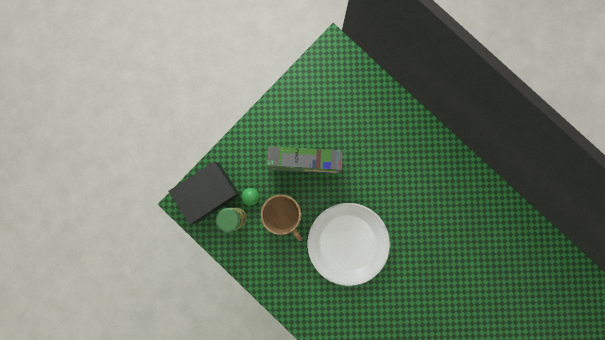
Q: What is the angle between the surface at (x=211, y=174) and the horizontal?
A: 0°
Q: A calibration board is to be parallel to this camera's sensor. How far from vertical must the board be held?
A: 86°
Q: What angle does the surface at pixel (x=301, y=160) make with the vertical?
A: 90°
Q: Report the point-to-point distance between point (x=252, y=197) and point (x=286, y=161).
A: 15 cm
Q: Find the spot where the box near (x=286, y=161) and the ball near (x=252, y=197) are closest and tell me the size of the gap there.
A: 6 cm
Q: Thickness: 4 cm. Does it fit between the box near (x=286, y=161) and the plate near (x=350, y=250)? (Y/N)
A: Y
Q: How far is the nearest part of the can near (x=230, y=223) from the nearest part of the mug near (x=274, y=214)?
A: 4 cm
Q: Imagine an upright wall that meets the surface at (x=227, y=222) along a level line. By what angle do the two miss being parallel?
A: 90°
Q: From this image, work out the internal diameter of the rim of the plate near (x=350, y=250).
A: 19 cm
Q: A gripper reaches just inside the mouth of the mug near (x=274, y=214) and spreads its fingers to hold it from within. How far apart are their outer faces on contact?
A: 8 cm
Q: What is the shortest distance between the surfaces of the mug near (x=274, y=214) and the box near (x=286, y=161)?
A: 6 cm
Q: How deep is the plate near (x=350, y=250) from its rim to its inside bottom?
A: 2 cm
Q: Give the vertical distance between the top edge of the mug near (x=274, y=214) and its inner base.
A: 8 cm
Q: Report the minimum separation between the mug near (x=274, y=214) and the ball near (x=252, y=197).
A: 2 cm
